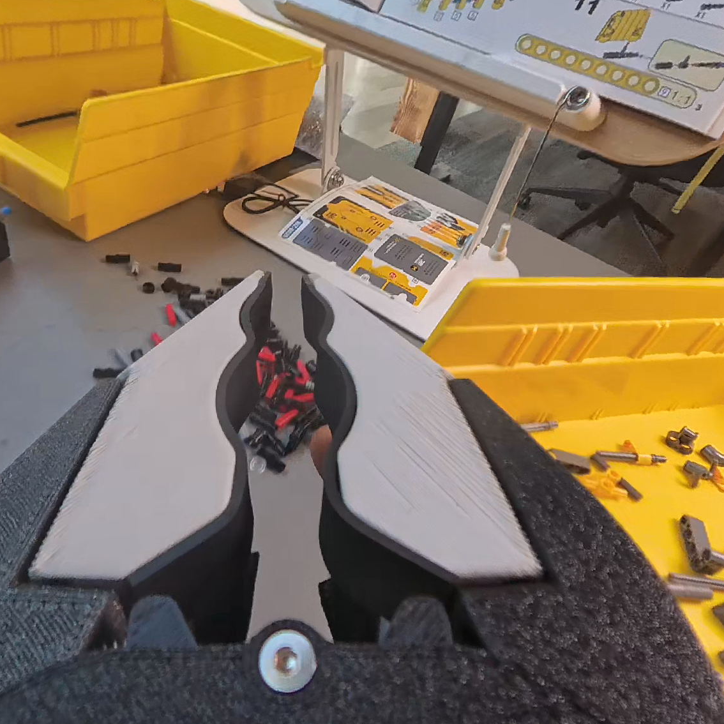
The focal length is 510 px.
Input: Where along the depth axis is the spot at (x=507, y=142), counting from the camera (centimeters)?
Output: 304.3 cm.
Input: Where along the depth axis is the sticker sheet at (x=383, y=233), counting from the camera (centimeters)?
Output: 42.7 cm.
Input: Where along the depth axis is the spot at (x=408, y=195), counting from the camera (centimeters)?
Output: 53.0 cm.
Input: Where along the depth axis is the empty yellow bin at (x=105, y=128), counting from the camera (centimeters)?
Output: 28.1 cm.
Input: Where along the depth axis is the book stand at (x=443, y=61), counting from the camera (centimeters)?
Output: 28.2 cm.
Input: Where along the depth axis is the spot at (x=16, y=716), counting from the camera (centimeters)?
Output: 4.6 cm.
